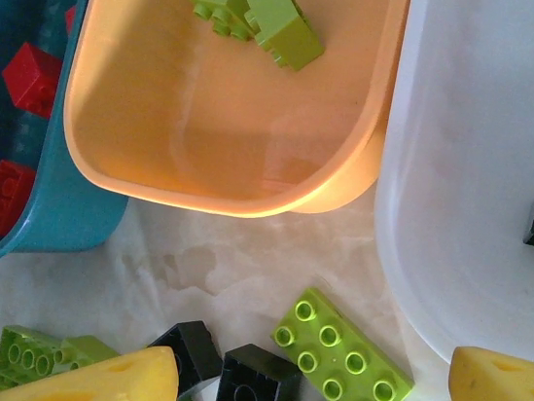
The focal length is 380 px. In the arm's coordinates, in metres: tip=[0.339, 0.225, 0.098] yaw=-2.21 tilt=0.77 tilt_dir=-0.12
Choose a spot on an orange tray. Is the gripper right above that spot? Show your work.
Orange tray: pixel (185, 116)
Spot straight below the gripper: (396, 335)
Offset right in the image ≈ -0.122 m
Offset up in the image ≈ 0.127 m
Image right, in the arm's axes = (cos(yaw), sin(yaw)) = (cos(-2.21), sin(-2.21)) = (-0.597, -0.803)
Image up, in the arm's axes = (-sin(yaw), cos(yaw)) = (0.803, -0.597)
Move = offset right × image right + offset up × image up = -0.122 × (-0.597, -0.803) + 0.127 × (0.803, -0.597) = (0.175, 0.022) m
New position = tip + move = (0.339, 0.225) + (0.175, 0.022) = (0.514, 0.247) m
Distance to move = √(0.175² + 0.022²) = 0.176 m
Lined up (within 0.02 m)? 0.176 ≥ 0.02, so no
